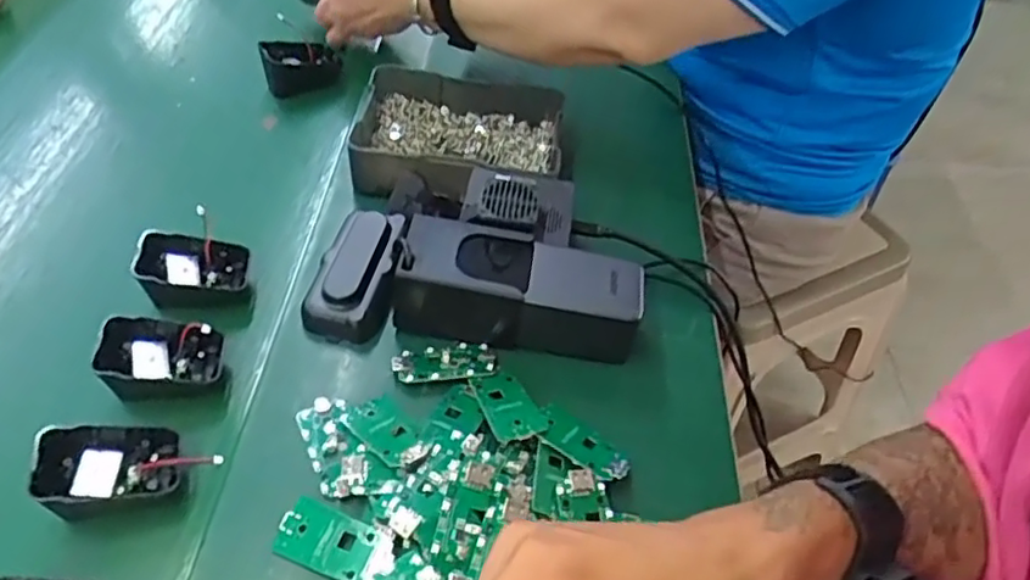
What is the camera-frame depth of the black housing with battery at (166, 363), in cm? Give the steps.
Edges: (91, 362), (224, 363)
Real size across the view: about 8.2 cm
Apparent size = sqrt((224 - 91)^2 + (363 - 362)^2) = 133 px
Focal length: about 730 px
Distance = focal length * real size / apparent size = 730 * 8.2 / 133 = 45.0 cm
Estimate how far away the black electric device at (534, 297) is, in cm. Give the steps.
Edges: (396, 270), (642, 315)
Real size across the view: about 16.3 cm
Apparent size = sqrt((642 - 396)^2 + (315 - 270)^2) = 250 px
Distance = focal length * real size / apparent size = 730 * 16.3 / 250 = 47.6 cm
